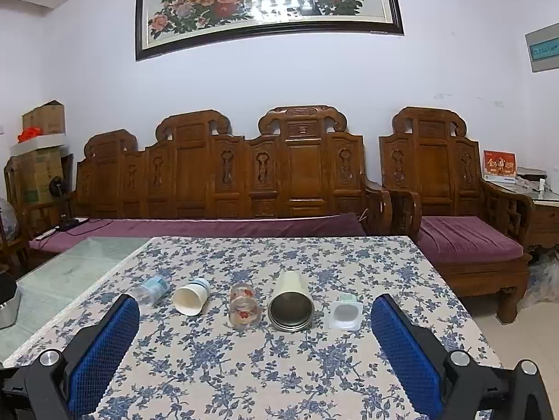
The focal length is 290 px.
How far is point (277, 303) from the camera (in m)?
0.539
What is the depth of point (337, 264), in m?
0.790
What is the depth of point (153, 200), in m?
1.834
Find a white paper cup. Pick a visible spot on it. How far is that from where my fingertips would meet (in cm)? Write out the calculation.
Where the fingertips would meet: at (258, 297), depth ≈ 12.9 cm
White paper cup: at (189, 298), depth ≈ 59.8 cm
Ahead = object depth - fingertip depth = 59.8 - 12.9 = 46.9 cm
Right of the fingertips ≈ -14.8 cm
Down from the fingertips ≈ 13.8 cm
Straight-line distance = √(ahead² + right² + down²) = √(46.9² + (-14.8)² + 13.8²) = 51.1 cm
